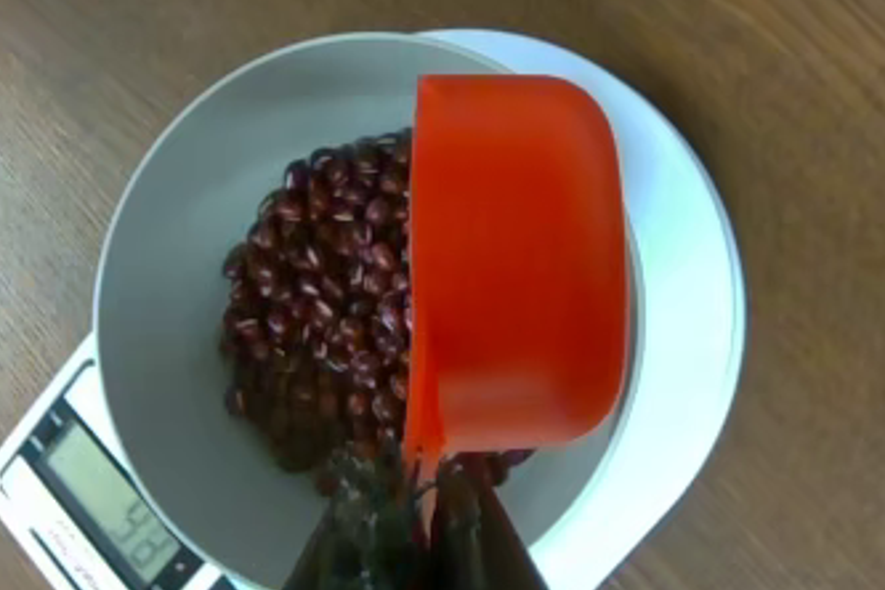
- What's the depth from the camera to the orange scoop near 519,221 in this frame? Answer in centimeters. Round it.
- 10 cm.
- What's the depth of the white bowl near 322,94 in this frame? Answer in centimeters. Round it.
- 21 cm.
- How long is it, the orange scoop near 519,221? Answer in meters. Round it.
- 0.05 m.
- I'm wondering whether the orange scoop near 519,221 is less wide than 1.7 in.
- Yes.
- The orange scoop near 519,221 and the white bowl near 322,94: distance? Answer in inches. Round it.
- 4 in.
